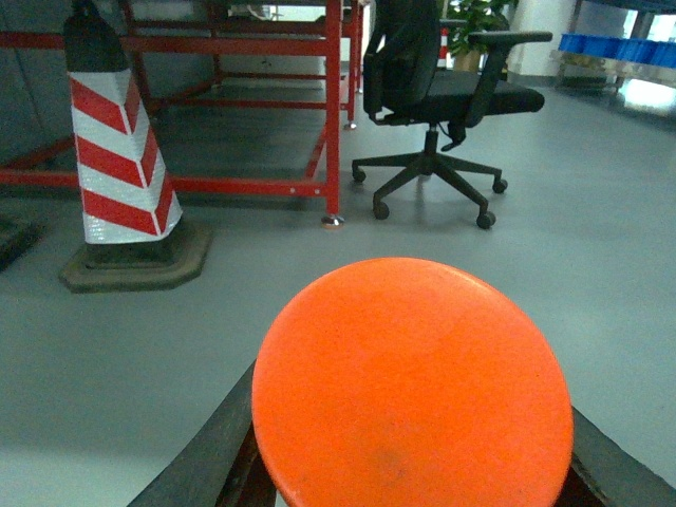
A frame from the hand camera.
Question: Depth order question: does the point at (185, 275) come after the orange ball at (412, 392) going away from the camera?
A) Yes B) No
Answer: A)

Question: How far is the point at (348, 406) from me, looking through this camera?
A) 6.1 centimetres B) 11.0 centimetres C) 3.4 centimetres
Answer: A)

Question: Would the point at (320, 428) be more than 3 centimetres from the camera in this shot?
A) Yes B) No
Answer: A)

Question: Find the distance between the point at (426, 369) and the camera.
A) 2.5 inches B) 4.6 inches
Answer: A)

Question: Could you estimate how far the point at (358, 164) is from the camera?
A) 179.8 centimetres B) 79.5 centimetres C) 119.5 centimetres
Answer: A)

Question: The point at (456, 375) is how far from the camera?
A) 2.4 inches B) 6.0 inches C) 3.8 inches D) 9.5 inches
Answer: A)

